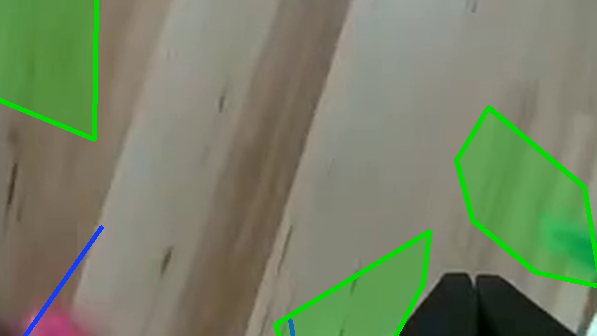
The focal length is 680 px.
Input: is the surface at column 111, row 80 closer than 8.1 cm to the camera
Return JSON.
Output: {"answer": false}
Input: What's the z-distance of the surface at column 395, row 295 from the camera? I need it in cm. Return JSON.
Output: {"answer_cm": 18.0}
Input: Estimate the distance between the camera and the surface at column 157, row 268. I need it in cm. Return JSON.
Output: {"answer_cm": 18.3}
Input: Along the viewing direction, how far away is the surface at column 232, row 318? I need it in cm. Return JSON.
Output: {"answer_cm": 18.1}
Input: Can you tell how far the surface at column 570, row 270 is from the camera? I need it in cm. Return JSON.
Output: {"answer_cm": 17.7}
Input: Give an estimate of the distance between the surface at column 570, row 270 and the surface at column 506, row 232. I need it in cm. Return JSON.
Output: {"answer_cm": 2.1}
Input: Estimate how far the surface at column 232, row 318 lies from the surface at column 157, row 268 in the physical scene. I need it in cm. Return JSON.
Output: {"answer_cm": 2.3}
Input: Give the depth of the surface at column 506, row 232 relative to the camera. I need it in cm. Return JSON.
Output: {"answer_cm": 17.9}
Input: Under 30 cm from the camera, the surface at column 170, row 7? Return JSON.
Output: {"answer": true}
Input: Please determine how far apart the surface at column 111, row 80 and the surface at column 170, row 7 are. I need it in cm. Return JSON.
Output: {"answer_cm": 2.4}
